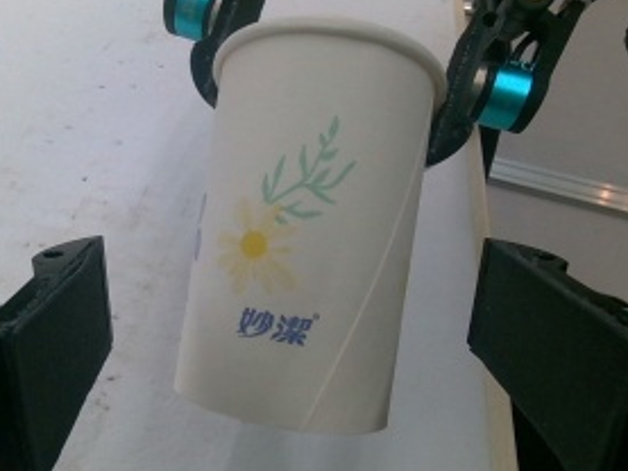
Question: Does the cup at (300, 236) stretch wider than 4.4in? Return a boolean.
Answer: False

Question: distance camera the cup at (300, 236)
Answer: 10.0cm.

